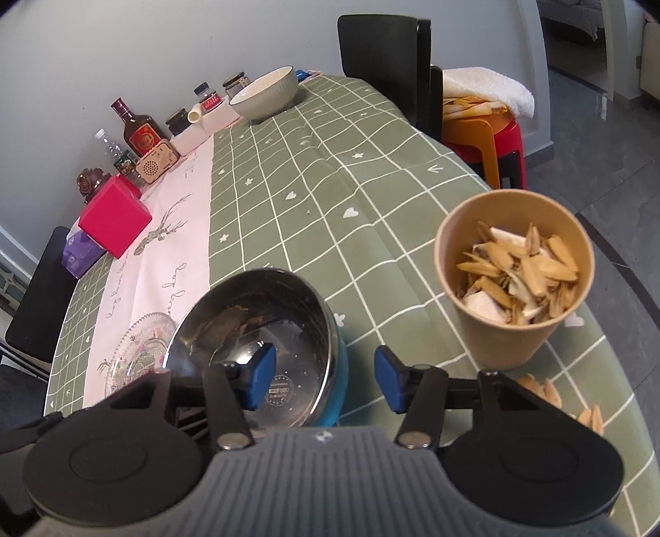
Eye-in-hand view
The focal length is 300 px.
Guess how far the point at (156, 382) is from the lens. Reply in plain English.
The point at (156, 382) appears at a camera distance of 78mm.
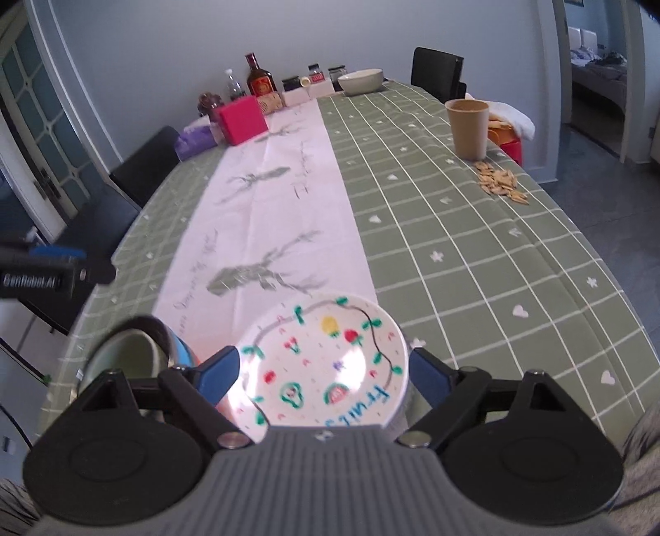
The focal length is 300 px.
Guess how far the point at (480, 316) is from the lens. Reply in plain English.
The point at (480, 316) appears at a camera distance of 244mm.
